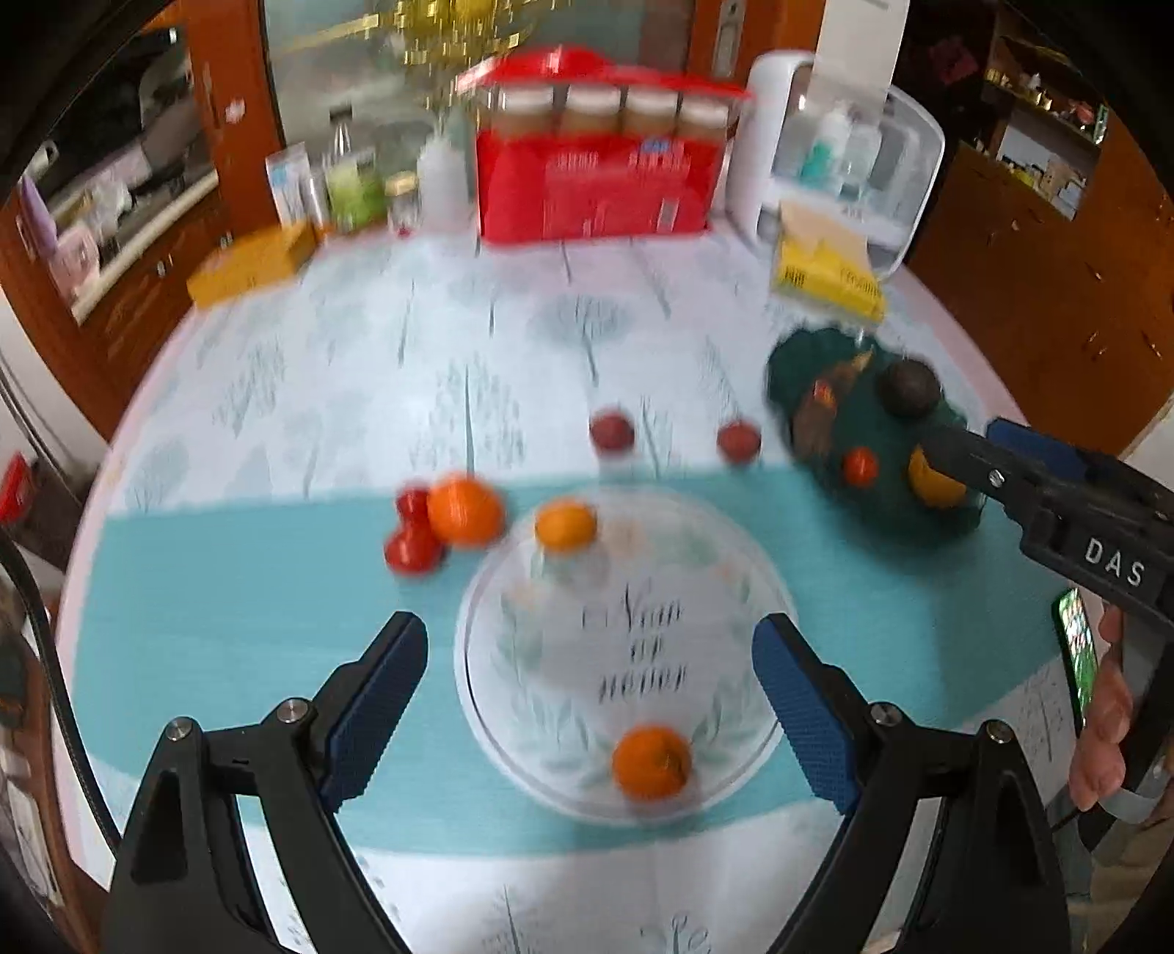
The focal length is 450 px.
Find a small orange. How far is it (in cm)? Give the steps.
Pixel: (564, 525)
Endpoints: (533, 526), (597, 526)
Span in pixels = 597 - 533 = 64 px
Actual span ≈ 3.6 cm
Distance from the camera = focal length × actual span / span in pixels = 450 × 3.6 / 64 = 25.3 cm
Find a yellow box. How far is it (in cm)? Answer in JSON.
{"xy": [250, 264], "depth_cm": 39.7}
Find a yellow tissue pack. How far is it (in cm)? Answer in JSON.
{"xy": [829, 276], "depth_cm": 39.0}
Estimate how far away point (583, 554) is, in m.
0.27
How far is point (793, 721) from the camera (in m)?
0.08
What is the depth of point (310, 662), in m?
0.22
